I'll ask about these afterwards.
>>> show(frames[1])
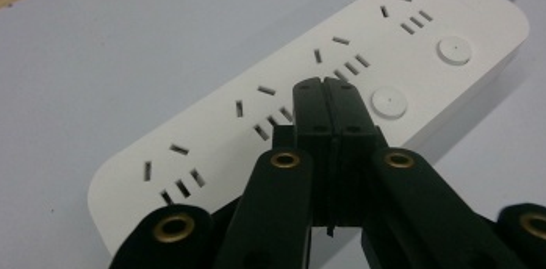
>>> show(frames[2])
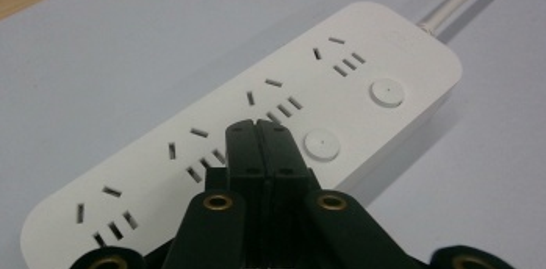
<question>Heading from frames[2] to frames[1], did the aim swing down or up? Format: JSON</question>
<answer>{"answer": "down"}</answer>
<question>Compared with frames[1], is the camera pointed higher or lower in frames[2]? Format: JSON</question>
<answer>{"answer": "higher"}</answer>
